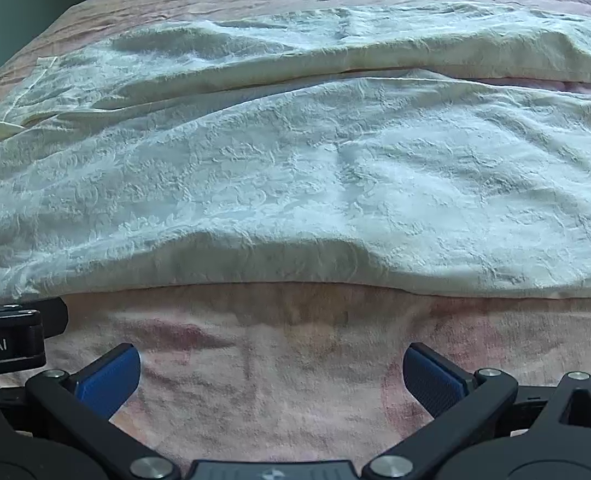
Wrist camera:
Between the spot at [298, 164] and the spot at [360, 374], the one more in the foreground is the spot at [360, 374].
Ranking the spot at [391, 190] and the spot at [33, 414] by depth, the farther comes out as the spot at [391, 190].
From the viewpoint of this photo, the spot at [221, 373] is 198 millimetres away.
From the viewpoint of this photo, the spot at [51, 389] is 73 millimetres away.
